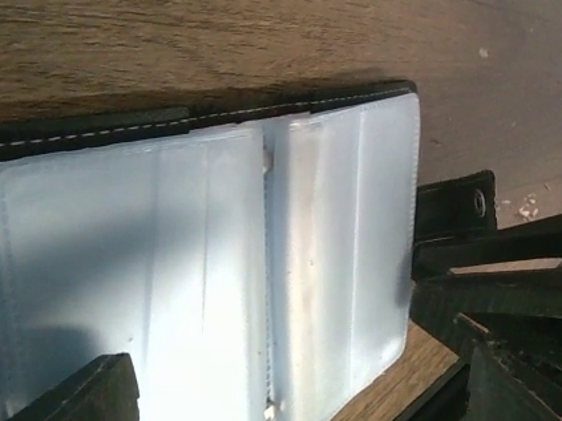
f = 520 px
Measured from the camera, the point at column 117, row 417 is 86mm away.
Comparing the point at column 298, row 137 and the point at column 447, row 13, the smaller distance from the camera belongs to the point at column 298, row 137.
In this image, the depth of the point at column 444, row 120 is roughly 205mm.
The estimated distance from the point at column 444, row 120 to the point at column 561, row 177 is 201mm.
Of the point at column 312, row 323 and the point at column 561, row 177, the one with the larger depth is the point at column 561, row 177.
